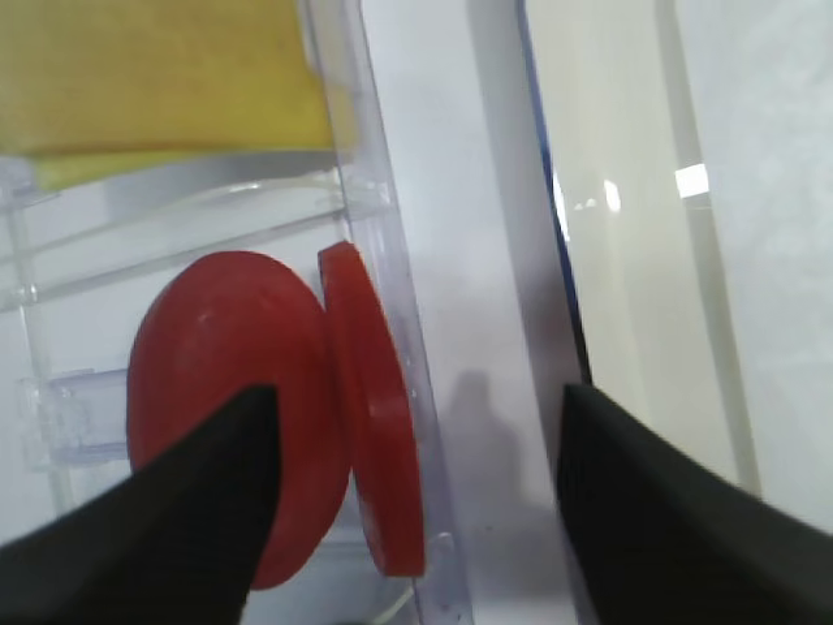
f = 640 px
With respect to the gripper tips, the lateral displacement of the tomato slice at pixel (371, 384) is 0.4 inches left.
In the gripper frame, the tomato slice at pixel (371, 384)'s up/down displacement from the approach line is 0.2 inches up.
